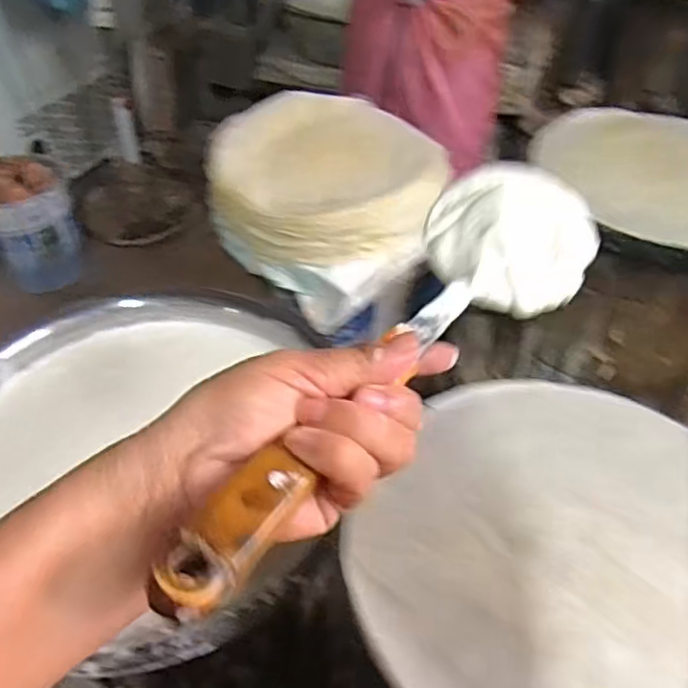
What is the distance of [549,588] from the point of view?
18.78 inches

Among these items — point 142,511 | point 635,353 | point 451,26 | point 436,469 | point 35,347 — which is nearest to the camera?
point 142,511

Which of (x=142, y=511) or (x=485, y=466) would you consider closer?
(x=142, y=511)

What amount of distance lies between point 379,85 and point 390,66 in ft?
0.149

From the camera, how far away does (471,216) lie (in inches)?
15.77

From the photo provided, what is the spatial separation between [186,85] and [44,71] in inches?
20.84

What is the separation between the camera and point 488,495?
0.531m

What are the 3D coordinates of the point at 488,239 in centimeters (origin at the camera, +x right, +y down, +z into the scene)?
(8.8, -6.3, 39.0)

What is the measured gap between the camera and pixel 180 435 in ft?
0.775

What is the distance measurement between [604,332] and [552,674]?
0.603 metres

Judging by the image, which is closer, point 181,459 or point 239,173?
point 181,459

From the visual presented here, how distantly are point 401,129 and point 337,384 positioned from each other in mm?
899

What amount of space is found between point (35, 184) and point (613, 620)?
1.828 m

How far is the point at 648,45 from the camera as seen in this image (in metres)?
1.630

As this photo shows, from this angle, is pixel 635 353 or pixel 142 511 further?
pixel 635 353

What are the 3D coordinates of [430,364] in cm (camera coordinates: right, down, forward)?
(4.2, 1.0, 31.0)

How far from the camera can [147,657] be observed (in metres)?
0.543

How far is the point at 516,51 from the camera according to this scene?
1689mm

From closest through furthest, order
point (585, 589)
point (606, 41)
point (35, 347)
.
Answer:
point (585, 589)
point (35, 347)
point (606, 41)

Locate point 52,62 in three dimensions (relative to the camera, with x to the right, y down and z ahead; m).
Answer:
(-0.868, -0.833, 1.904)

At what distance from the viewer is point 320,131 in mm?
1074

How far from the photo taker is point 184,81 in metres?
2.265

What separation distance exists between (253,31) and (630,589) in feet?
7.244
